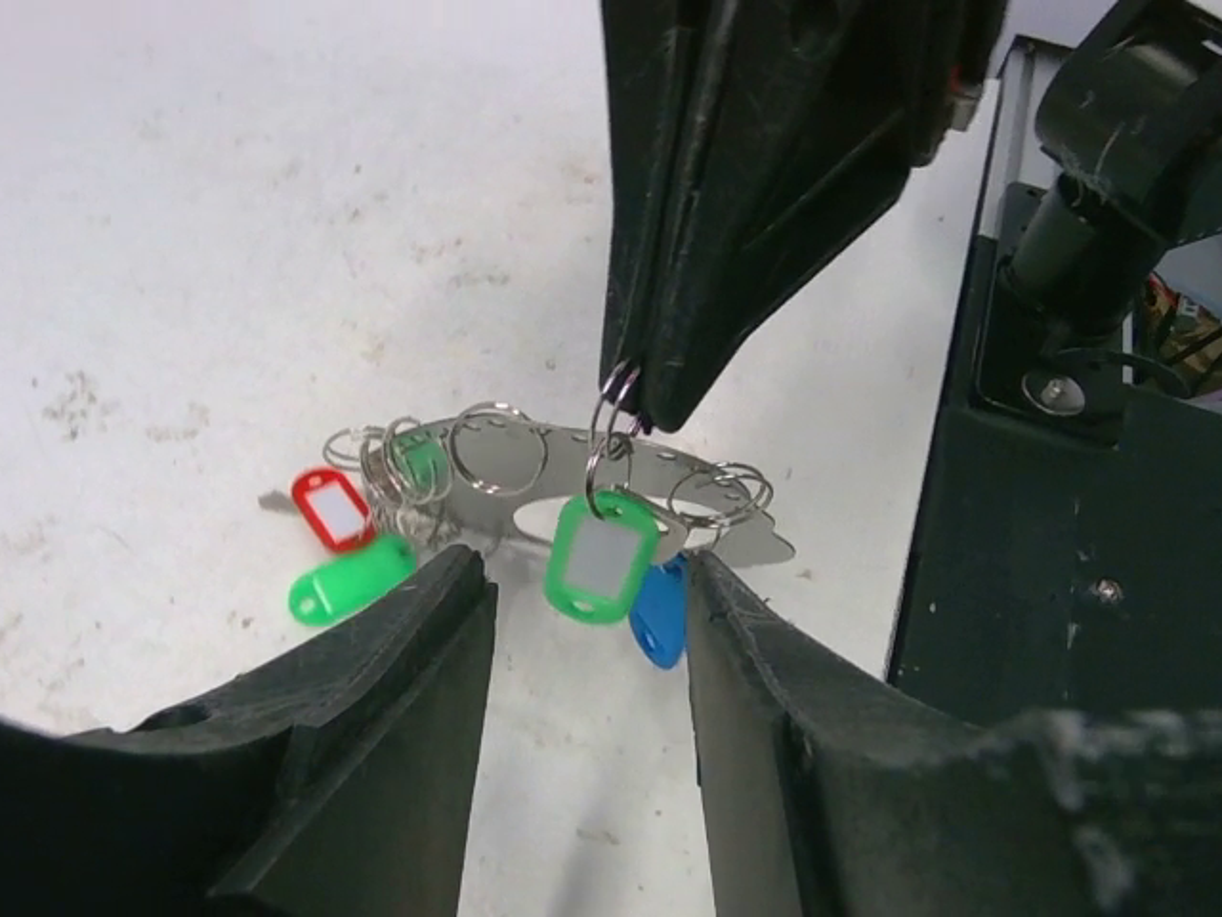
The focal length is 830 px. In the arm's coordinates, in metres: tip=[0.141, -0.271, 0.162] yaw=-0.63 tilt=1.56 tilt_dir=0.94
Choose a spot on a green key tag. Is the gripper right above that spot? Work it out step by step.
Green key tag: pixel (600, 558)
Going straight down, the gripper lands at: (544, 810)
Gap right in the image ~ 0.005 m
Gap up in the image ~ 0.016 m
Image right, in the arm's axes = (cos(yaw), sin(yaw)) = (cos(-0.63), sin(-0.63)) = (0.808, -0.589)
Image up, in the arm's axes = (-sin(yaw), cos(yaw)) = (0.589, 0.808)
Move = gap right * image right + gap up * image up = 0.005 * (0.808, -0.589) + 0.016 * (0.589, 0.808) = (0.013, 0.010) m
Goal = tip + move = (0.141, -0.271) + (0.013, 0.010) = (0.154, -0.261) m
Length of the move = sqrt(0.013**2 + 0.010**2) = 0.016 m
Lined up (within 0.02 m)? 0.016 < 0.02, so yes
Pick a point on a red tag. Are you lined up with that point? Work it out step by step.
Red tag: pixel (331, 505)
Going straight down, the gripper lands at: (544, 810)
Gap right in the image ~ -0.092 m
Gap up in the image ~ 0.115 m
Image right, in the arm's axes = (cos(yaw), sin(yaw)) = (cos(-0.63), sin(-0.63)) = (0.808, -0.589)
Image up, in the arm's axes = (-sin(yaw), cos(yaw)) = (0.589, 0.808)
Move = gap right * image right + gap up * image up = -0.092 * (0.808, -0.589) + 0.115 * (0.589, 0.808) = (-0.007, 0.147) m
Goal = tip + move = (0.141, -0.271) + (-0.007, 0.147) = (0.134, -0.124) m
Length of the move = sqrt((-0.007)**2 + 0.147**2) = 0.147 m
Lined up (within 0.02 m)? 0.147 >= 0.02, so no
